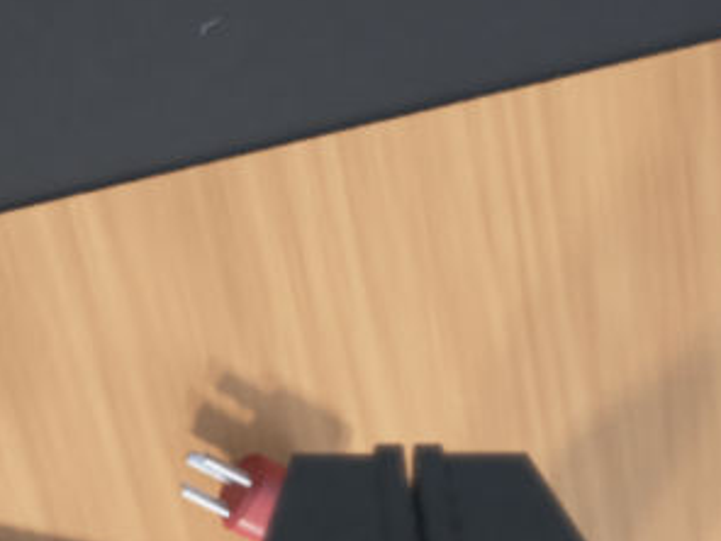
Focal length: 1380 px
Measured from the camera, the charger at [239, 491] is 17.8 in away.
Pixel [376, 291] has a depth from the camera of 18.0 in.
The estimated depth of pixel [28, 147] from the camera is 16.3 in.
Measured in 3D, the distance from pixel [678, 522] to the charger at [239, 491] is 6.8 in.
